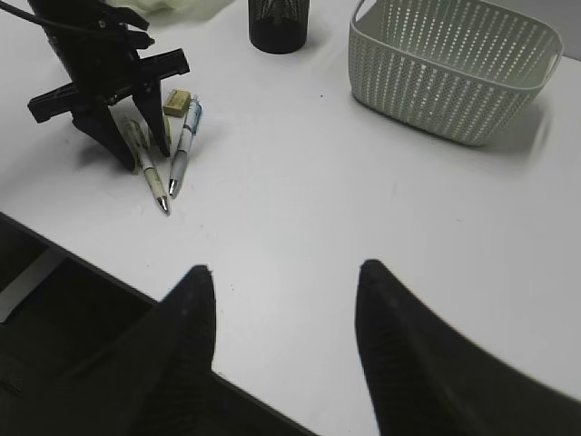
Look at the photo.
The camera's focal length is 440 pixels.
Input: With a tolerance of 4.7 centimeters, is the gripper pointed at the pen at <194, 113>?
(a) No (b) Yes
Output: (a)
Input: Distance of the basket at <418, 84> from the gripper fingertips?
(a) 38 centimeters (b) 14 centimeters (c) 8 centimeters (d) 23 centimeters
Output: (a)
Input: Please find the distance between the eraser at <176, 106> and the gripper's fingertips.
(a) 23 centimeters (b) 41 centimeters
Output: (b)
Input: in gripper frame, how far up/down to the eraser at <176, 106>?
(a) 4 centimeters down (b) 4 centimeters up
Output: (a)
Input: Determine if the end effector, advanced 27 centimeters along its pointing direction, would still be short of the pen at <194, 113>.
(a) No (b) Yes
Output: (b)
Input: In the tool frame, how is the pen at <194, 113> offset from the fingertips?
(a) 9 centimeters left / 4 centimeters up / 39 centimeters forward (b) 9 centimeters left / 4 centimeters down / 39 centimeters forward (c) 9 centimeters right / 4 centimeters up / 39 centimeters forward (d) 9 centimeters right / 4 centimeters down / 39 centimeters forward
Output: (b)
